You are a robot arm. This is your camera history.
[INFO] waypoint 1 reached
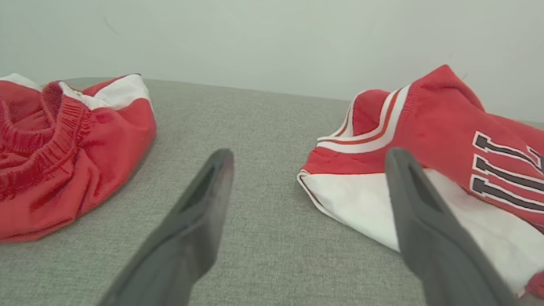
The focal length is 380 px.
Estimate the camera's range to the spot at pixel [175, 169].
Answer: About 304mm
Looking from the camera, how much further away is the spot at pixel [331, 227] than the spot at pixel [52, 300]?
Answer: About 44mm
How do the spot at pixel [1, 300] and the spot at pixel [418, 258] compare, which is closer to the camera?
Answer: The spot at pixel [418, 258]
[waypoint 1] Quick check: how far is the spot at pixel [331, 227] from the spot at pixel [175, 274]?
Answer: About 191mm
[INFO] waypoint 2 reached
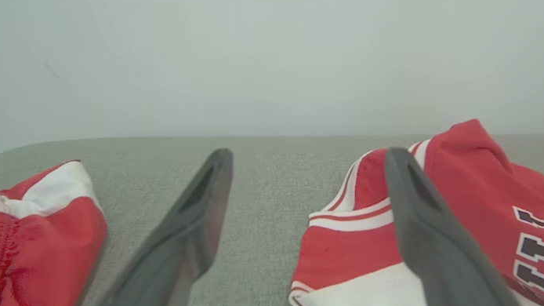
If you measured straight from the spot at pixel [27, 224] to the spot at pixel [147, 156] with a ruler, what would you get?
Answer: About 138mm
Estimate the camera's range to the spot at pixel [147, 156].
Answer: About 375mm
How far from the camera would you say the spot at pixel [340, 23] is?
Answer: About 500mm
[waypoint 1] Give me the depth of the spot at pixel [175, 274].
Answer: About 74mm
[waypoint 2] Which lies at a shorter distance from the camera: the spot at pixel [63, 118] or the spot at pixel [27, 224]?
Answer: The spot at pixel [27, 224]
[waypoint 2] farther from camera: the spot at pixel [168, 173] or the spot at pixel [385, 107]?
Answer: The spot at pixel [385, 107]
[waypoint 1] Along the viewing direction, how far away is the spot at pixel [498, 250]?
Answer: About 203mm
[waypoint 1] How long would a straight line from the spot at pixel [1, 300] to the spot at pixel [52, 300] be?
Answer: About 27mm
